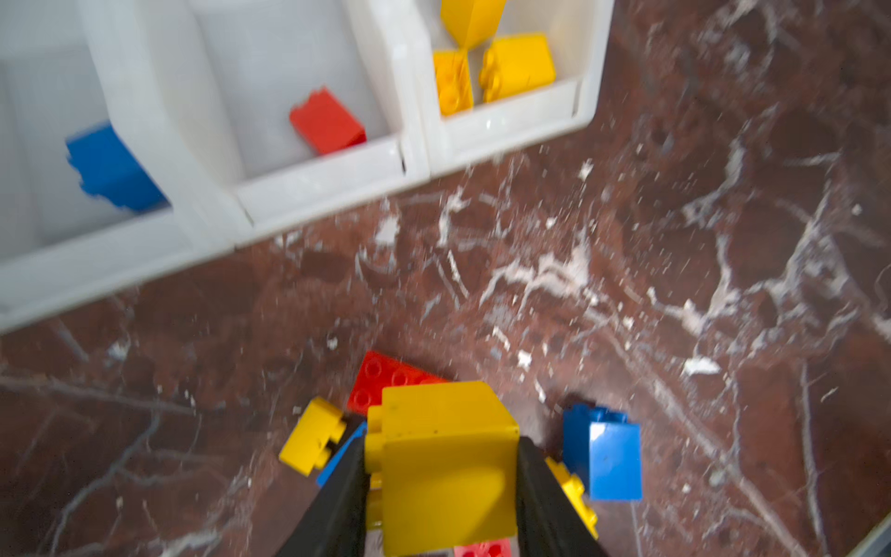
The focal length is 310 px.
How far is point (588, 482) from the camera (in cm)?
17.7
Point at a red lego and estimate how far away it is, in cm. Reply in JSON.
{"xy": [326, 124], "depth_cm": 20.3}
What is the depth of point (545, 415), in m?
0.210
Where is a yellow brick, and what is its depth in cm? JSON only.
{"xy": [304, 453], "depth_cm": 17.7}
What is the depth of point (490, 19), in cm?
22.6
